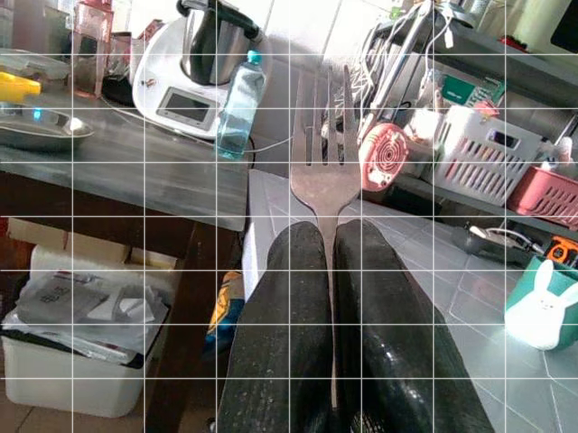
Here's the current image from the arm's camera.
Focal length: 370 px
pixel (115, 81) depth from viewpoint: 0.979m.
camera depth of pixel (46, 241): 1.002m.
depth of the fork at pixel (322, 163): 0.128m.
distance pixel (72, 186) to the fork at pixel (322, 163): 0.453m.
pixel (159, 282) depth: 1.037m.
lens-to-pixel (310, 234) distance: 0.084m.
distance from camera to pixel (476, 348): 0.381m.
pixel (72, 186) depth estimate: 0.472m.
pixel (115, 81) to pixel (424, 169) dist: 0.847m.
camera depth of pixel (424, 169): 0.912m.
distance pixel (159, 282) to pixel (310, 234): 1.046m.
